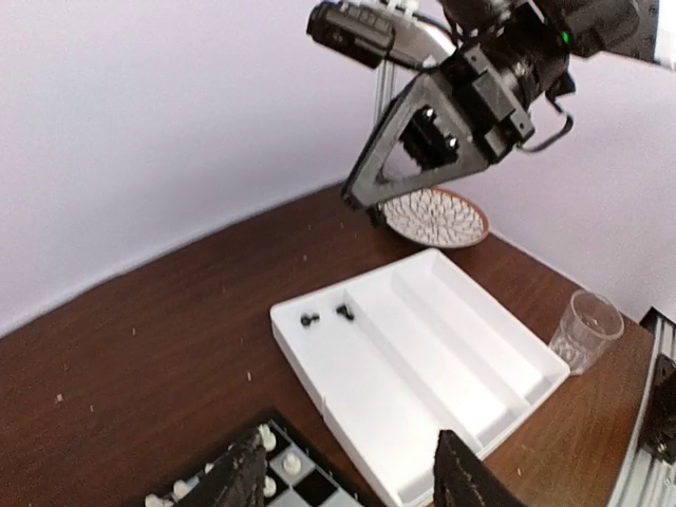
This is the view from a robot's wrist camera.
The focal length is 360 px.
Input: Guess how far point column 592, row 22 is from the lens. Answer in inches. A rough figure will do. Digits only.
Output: 6
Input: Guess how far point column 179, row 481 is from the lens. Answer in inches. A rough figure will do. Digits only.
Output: 10
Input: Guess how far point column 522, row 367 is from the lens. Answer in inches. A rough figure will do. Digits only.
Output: 16
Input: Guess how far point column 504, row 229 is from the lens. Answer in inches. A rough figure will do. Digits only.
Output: 27
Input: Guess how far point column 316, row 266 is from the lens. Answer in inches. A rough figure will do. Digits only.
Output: 21
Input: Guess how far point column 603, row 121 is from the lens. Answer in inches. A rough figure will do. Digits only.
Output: 18
